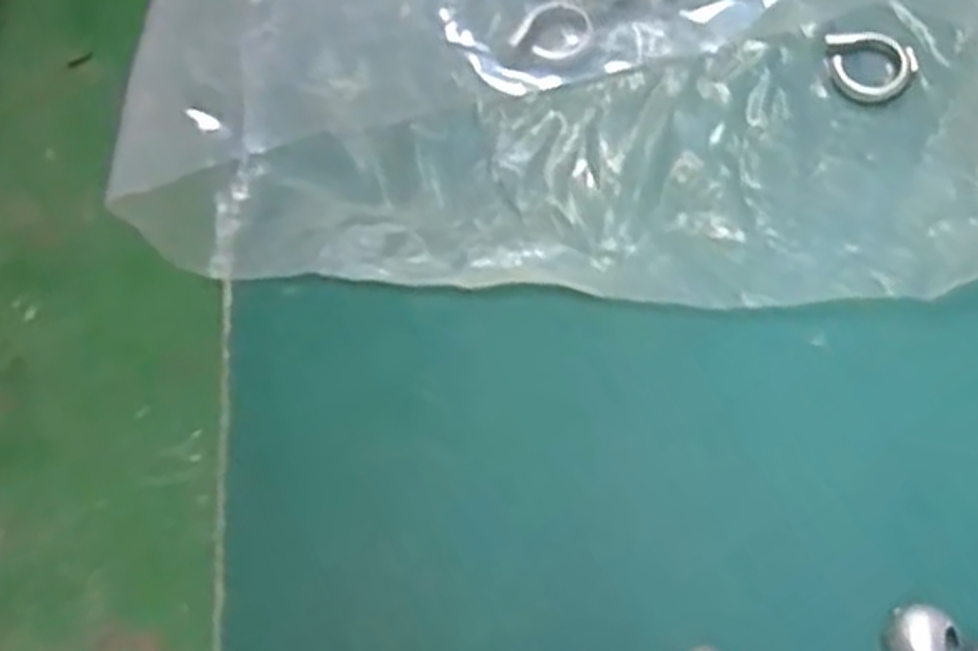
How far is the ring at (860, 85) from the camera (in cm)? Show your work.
Endpoints: (824, 69), (918, 69)
True size ≈ 2.8 cm
Apparent size = 918 - 824 = 94 px
Focal length ≈ 1140 px
Distance = focal length · true size / apparent size = 1140 · 2.8 / 94 = 34.0 cm
